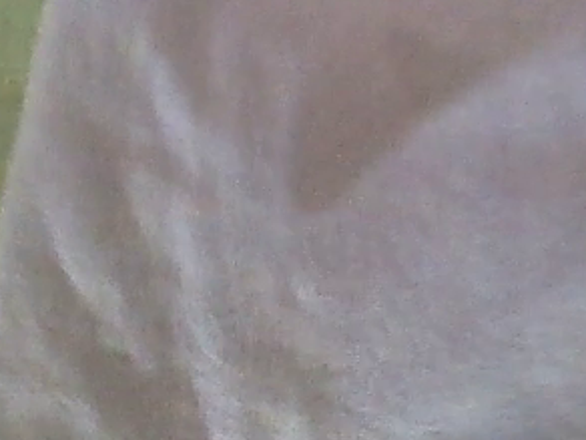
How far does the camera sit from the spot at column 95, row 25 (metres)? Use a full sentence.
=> The spot at column 95, row 25 is at a depth of 0.114 metres.
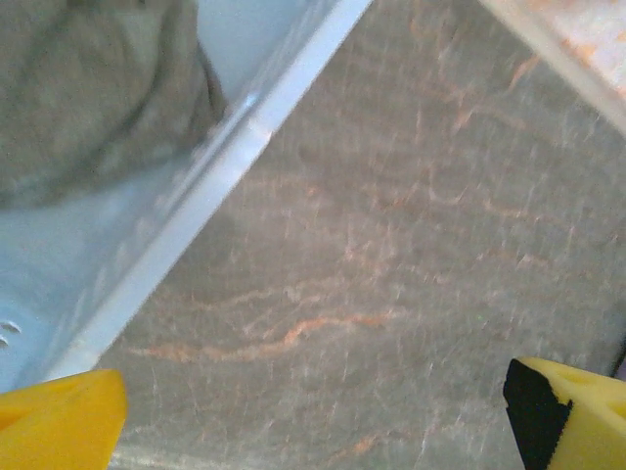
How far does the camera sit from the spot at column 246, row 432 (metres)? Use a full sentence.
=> The spot at column 246, row 432 is at a depth of 0.256 metres.
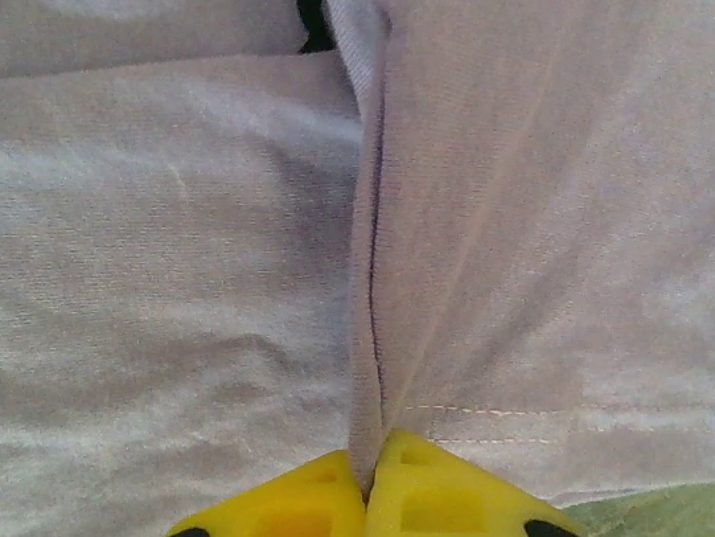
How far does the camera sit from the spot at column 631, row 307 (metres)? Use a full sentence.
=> The spot at column 631, row 307 is at a depth of 0.129 metres.
